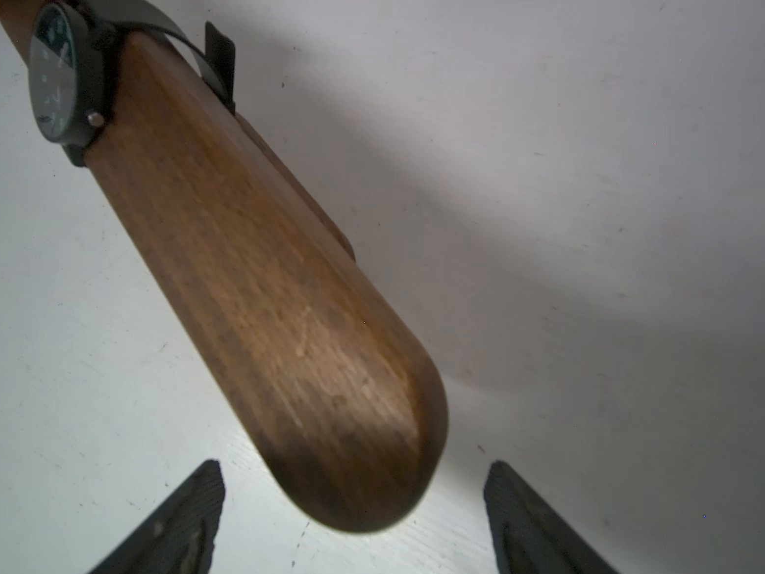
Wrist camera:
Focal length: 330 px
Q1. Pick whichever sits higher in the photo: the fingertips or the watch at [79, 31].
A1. the watch at [79, 31]

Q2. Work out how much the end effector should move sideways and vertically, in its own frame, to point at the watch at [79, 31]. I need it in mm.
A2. left 85 mm / up 110 mm

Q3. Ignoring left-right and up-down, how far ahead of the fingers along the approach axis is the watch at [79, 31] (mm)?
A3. 62 mm

